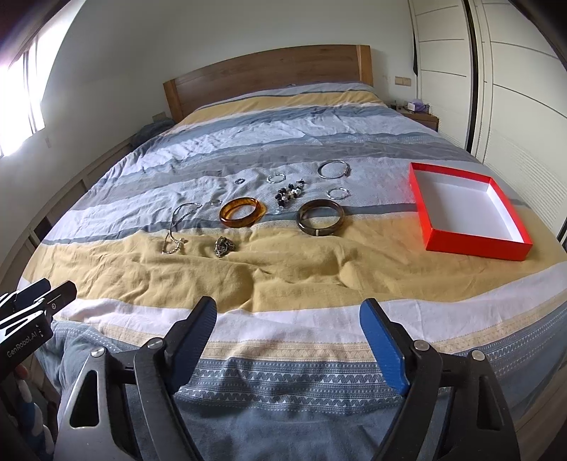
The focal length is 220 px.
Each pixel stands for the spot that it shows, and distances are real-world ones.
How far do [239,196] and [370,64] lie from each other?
181.6 centimetres

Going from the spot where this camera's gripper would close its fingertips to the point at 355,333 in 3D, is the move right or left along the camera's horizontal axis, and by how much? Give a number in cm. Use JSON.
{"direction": "right", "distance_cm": 6.3}

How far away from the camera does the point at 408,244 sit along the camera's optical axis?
27.0 cm

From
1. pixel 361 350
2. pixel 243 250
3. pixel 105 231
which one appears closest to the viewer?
pixel 361 350

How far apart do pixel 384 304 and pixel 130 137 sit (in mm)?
2378

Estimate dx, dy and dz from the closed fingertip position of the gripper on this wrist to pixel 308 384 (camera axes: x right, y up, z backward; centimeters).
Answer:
(1.6, -8.7, -3.1)

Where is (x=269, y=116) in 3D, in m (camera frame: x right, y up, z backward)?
(-0.101, 0.666, -1.027)

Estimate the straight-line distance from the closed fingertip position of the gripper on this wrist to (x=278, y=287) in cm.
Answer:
12.2

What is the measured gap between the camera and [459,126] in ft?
3.449

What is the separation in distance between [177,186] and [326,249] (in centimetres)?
44.0

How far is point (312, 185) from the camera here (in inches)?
16.01

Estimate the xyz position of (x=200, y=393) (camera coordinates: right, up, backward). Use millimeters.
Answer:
(-84, -144, -158)

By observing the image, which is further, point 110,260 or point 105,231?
point 105,231

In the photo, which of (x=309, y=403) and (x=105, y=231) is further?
(x=105, y=231)

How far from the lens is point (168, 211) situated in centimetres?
41.2

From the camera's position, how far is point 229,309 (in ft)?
0.795

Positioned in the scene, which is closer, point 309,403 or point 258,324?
point 309,403

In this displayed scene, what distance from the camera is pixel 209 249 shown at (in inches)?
12.62

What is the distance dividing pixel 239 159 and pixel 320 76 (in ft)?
4.806

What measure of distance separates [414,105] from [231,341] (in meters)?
2.032

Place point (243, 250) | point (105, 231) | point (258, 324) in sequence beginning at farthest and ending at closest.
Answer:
point (105, 231)
point (243, 250)
point (258, 324)

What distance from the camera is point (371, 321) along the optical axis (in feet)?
0.308

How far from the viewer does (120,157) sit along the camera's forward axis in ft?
4.735

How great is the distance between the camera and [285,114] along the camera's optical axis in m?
1.030

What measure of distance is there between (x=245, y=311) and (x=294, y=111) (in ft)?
3.834

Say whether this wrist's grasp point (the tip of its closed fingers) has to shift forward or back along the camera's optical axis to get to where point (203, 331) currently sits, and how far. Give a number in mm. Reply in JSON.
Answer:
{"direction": "back", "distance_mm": 42}

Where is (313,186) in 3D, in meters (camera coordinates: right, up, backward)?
(0.047, 0.104, -0.404)
